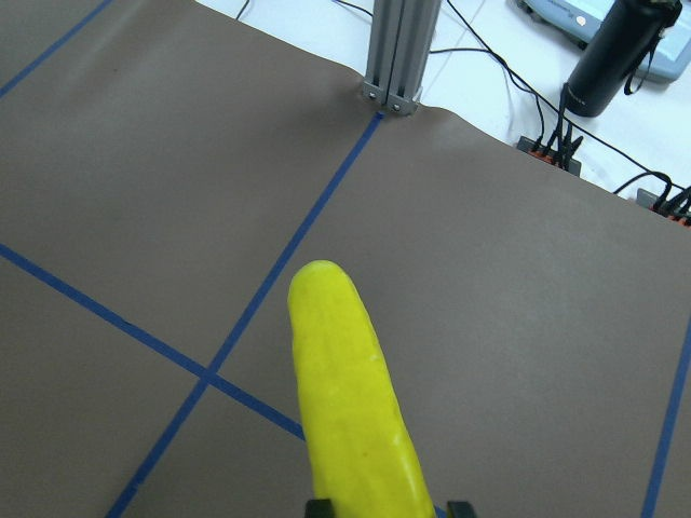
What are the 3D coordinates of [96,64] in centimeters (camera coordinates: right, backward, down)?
(-30.7, -61.1, -23.8)

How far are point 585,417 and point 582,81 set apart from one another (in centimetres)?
49.5

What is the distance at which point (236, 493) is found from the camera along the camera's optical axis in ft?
1.366

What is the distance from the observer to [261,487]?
0.420m

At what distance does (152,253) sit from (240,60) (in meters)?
0.279

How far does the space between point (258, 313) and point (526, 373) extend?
0.866 feet

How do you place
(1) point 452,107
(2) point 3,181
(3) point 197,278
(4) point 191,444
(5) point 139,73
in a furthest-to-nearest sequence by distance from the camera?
(1) point 452,107 > (5) point 139,73 > (2) point 3,181 > (3) point 197,278 > (4) point 191,444

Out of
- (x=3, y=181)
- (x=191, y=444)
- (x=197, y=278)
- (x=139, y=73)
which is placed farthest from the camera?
(x=139, y=73)

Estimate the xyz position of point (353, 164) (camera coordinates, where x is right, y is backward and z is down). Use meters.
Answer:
(0.009, -0.570, -0.106)

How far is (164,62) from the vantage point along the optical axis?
62.0 cm

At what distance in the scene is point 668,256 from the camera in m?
0.542

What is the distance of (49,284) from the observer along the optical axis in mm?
486

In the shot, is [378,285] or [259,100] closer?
[378,285]

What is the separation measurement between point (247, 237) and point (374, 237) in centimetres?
13.3

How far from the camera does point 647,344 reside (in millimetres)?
497

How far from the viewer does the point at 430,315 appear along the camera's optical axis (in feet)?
1.627

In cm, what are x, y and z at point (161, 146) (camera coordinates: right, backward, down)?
(-20.9, -56.4, -12.6)

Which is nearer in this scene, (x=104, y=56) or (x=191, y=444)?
(x=191, y=444)

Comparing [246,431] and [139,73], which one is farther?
[139,73]

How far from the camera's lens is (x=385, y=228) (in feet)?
1.758

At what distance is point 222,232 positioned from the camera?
1.713 feet

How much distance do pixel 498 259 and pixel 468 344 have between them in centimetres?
10.2

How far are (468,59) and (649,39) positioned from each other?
10.09 inches
